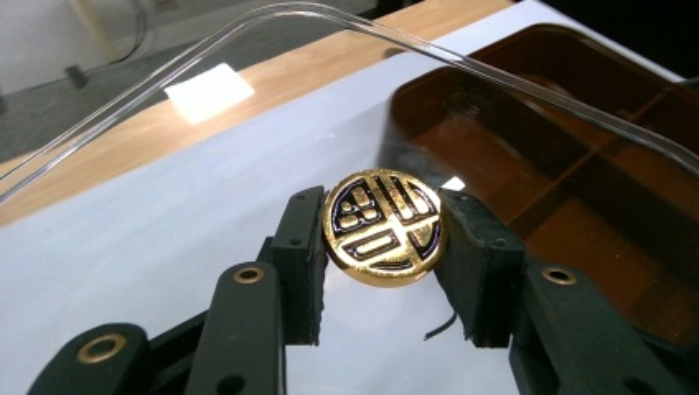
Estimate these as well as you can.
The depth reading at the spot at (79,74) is 1.518m.
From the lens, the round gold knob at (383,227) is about 0.091m away.
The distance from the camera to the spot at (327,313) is 0.237m.
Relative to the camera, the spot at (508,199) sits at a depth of 0.301m.
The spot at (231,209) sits 0.275m from the camera.
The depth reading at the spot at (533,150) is 0.314m.
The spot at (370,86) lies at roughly 0.372m from the camera.
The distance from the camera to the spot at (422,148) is 0.326m.
